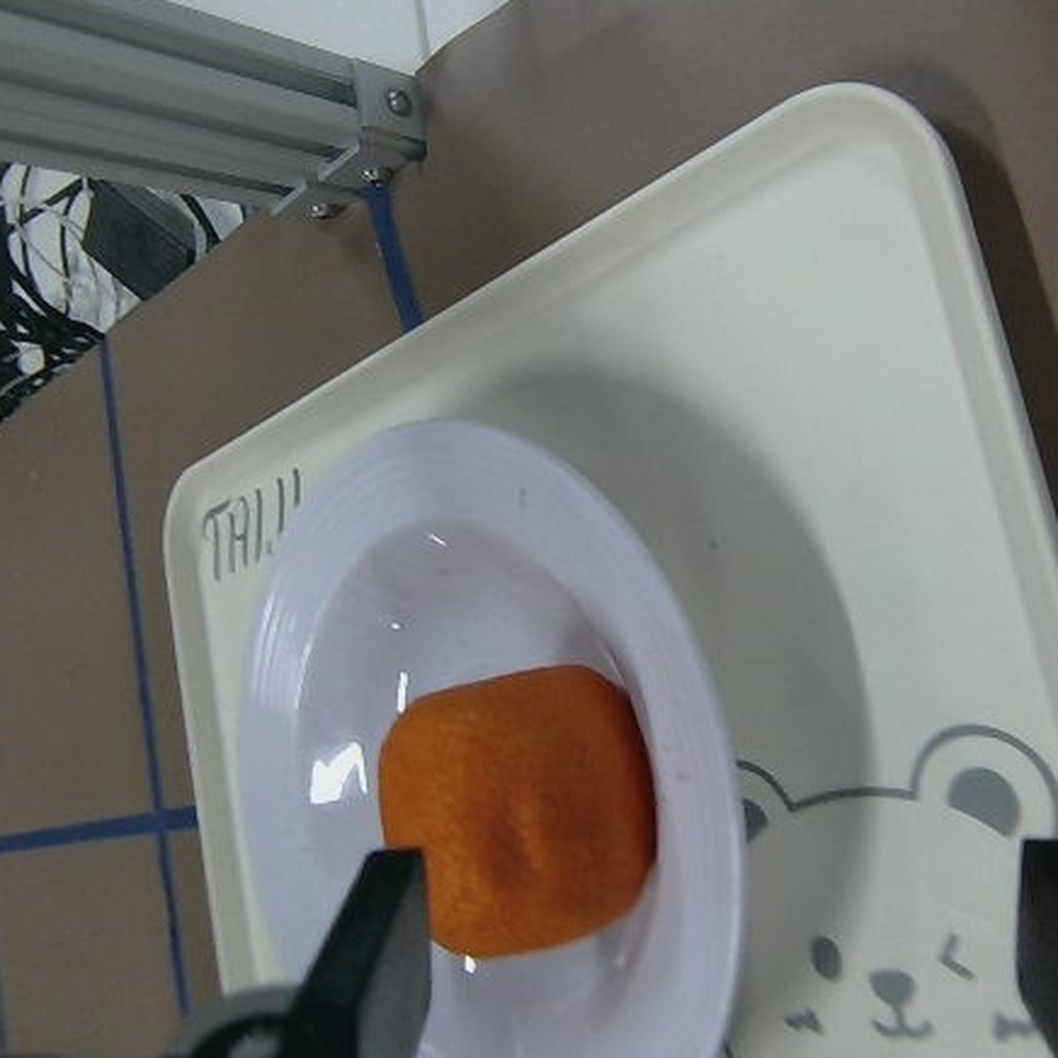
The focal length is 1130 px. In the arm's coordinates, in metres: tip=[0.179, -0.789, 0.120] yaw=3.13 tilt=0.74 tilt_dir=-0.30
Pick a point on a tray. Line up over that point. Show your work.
Tray: pixel (899, 379)
Spot straight below the gripper: (1038, 765)
Error right in the image ~ -0.027 m
Error up in the image ~ 0.088 m
Image right, in the arm's axes = (cos(yaw), sin(yaw)) = (cos(3.13), sin(3.13)) = (-1.000, 0.012)
Image up, in the arm's axes = (-sin(yaw), cos(yaw)) = (-0.012, -1.000)
Move = error right * image right + error up * image up = -0.027 * (-1.000, 0.012) + 0.088 * (-0.012, -1.000) = (0.026, -0.088) m
New position = tip + move = (0.179, -0.789) + (0.026, -0.088) = (0.205, -0.877) m
Distance to move = sqrt(0.026**2 + (-0.088)**2) = 0.092 m
Lined up to begin with (within 0.02 m)? 0.092 >= 0.02, so no
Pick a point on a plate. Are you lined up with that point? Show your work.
Plate: pixel (326, 619)
Spot straight below the gripper: (1038, 765)
Error right in the image ~ -0.234 m
Error up in the image ~ 0.030 m
Image right, in the arm's axes = (cos(yaw), sin(yaw)) = (cos(3.13), sin(3.13)) = (-1.000, 0.012)
Image up, in the arm's axes = (-sin(yaw), cos(yaw)) = (-0.012, -1.000)
Move = error right * image right + error up * image up = -0.234 * (-1.000, 0.012) + 0.030 * (-0.012, -1.000) = (0.234, -0.033) m
New position = tip + move = (0.179, -0.789) + (0.234, -0.033) = (0.413, -0.822) m
Distance to move = sqrt(0.234**2 + (-0.033)**2) = 0.236 m
Lined up (within 0.02 m)? 0.236 >= 0.02, so no
